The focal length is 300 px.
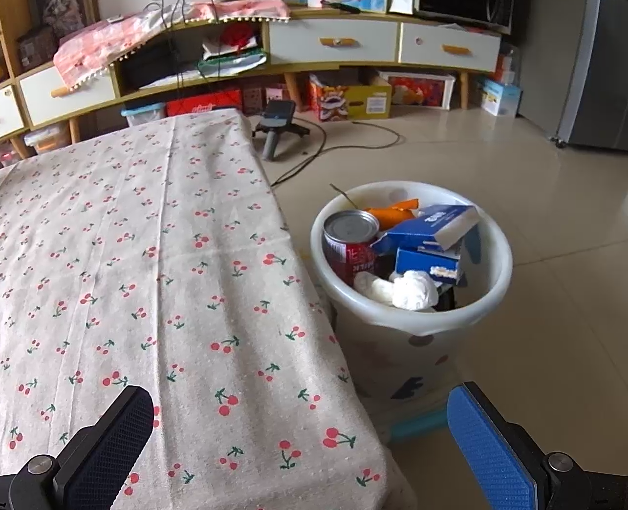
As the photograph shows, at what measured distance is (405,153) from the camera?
1.12 m

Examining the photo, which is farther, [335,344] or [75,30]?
[75,30]

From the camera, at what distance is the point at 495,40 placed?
3.951ft

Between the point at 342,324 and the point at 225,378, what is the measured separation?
0.418 ft

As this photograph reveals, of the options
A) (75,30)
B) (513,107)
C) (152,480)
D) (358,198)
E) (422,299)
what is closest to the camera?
(152,480)

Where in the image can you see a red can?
[348,243]

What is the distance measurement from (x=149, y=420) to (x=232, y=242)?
0.691 feet

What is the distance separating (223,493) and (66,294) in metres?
0.21

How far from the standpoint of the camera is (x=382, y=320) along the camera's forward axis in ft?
0.85

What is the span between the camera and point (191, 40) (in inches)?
44.38

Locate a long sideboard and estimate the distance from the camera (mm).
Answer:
(351, 43), 1148 mm

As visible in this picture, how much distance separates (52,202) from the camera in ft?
1.16

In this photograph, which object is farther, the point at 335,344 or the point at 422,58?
the point at 422,58

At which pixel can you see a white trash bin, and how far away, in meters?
(488, 302), 0.263 meters

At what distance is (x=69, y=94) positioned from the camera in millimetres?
947

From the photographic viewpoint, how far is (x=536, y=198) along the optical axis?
0.98 metres

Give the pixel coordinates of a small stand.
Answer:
[278, 121]

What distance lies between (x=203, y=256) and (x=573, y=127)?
164.4cm

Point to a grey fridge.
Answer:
[619, 52]

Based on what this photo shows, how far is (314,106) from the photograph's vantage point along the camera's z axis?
1275 millimetres

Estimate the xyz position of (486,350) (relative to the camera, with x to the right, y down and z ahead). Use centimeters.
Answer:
(32.1, 17.2, 58.8)

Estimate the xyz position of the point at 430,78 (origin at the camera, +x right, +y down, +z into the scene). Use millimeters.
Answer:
(503, -766, 1345)
